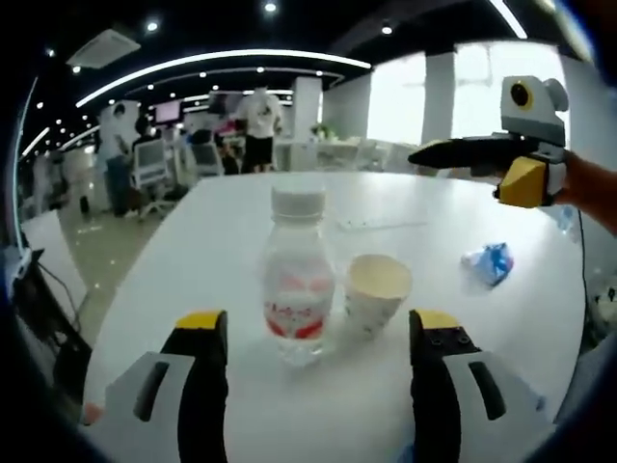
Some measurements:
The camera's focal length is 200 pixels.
[request] distance from camera to the point at (x=212, y=269)? Reply in plain English.
[reply] About 301 millimetres from the camera.
[request] is the point at (x=410, y=303) further away than 400 millimetres from cam
(yes/no)
[reply] No.
[request] What's the distance to the point at (x=303, y=129) from the camera position? Reply in plain English.
[reply] Approximately 5374 millimetres.
